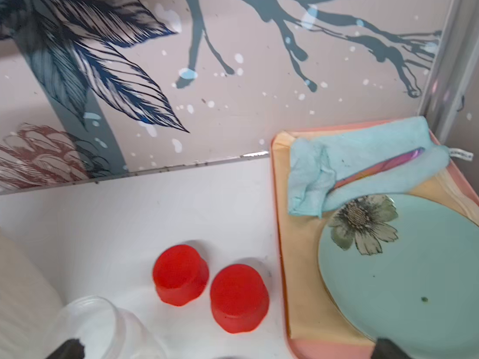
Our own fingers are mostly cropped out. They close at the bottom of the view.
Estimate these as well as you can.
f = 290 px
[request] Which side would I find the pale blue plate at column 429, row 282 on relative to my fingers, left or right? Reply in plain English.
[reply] Compared with the jaws, the pale blue plate at column 429, row 282 is off to the right.
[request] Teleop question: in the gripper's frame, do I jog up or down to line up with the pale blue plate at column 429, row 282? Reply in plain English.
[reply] In the gripper's frame, the vertical direction toward the pale blue plate at column 429, row 282 is down.
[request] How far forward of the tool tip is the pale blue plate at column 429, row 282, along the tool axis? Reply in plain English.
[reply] The fingertips would come level with the pale blue plate at column 429, row 282 after a forward move of 0.185 m.
